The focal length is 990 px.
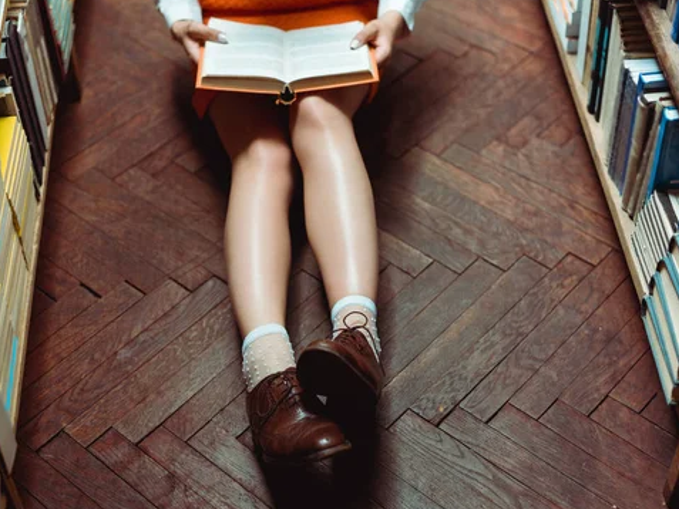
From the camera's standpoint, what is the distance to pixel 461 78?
2.41 metres

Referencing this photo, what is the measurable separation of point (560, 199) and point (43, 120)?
3.55 ft

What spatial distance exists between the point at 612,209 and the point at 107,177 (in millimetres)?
1068

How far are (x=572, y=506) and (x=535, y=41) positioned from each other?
136 centimetres

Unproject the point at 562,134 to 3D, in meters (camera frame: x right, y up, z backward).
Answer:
(0.50, 0.27, -2.24)

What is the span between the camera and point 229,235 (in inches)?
69.7

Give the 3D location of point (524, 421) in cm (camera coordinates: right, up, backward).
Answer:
(31, -28, -166)

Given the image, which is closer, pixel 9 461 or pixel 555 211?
pixel 9 461

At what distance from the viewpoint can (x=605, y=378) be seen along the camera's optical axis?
1724mm

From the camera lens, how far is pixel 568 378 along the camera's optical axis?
1.73 m

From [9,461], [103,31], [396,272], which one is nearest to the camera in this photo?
[9,461]

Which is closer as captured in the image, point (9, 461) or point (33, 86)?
point (9, 461)

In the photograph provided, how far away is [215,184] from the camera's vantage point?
2.13m

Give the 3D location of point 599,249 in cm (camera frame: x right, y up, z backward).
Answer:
(51, 1, -197)

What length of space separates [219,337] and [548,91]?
1.06 meters

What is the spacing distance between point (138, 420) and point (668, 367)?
0.88 metres

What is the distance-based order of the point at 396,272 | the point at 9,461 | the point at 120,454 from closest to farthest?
the point at 9,461 < the point at 120,454 < the point at 396,272

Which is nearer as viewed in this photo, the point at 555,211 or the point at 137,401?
the point at 137,401

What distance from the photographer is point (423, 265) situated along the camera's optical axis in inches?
76.5

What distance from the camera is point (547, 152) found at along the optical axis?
7.20 feet

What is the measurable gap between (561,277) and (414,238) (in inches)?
11.7

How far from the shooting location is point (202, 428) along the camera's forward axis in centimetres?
166

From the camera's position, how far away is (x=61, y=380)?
68.4 inches
